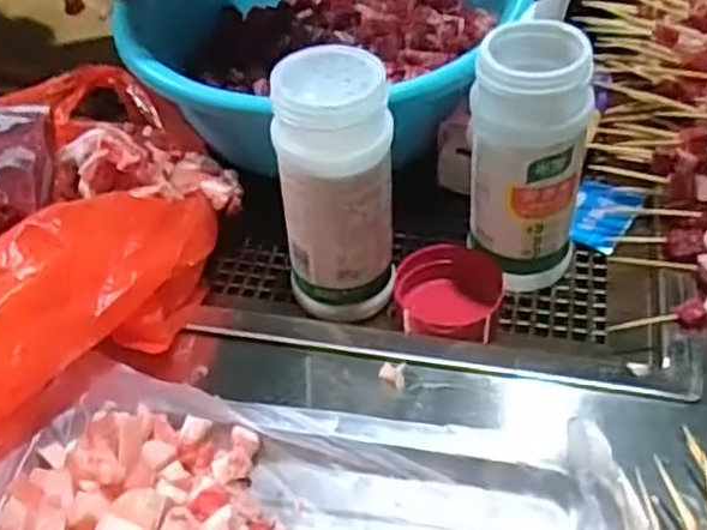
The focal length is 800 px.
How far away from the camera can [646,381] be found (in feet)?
1.422

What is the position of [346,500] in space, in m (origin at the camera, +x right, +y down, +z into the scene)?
(-0.004, 0.116, 0.395)

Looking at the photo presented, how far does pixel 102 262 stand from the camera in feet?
1.410

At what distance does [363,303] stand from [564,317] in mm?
123

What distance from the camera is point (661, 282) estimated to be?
47.8cm

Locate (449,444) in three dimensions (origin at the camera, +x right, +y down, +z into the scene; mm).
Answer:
(48, 89, 401)

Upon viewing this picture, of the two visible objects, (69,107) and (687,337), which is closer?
(687,337)

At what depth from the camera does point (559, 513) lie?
0.378 metres

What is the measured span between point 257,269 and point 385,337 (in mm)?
116

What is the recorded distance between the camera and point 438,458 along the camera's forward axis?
0.398 m

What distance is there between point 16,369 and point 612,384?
0.309m

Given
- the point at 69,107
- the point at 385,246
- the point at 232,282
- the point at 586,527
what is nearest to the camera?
the point at 586,527

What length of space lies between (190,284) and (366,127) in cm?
15.1

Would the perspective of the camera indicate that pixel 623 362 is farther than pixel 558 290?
No

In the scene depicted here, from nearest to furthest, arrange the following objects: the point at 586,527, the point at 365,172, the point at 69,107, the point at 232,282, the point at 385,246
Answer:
1. the point at 586,527
2. the point at 365,172
3. the point at 385,246
4. the point at 232,282
5. the point at 69,107

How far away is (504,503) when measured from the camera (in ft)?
1.260

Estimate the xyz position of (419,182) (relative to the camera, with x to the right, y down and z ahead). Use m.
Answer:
(0.046, -0.058, 0.564)

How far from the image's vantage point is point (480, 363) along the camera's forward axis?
1.466ft

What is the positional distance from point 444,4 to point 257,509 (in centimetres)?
41.6

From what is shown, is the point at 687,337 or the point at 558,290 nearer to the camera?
the point at 687,337

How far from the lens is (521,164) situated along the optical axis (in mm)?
436

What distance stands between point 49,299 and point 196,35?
1.095 feet

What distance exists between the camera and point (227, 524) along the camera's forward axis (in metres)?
0.374
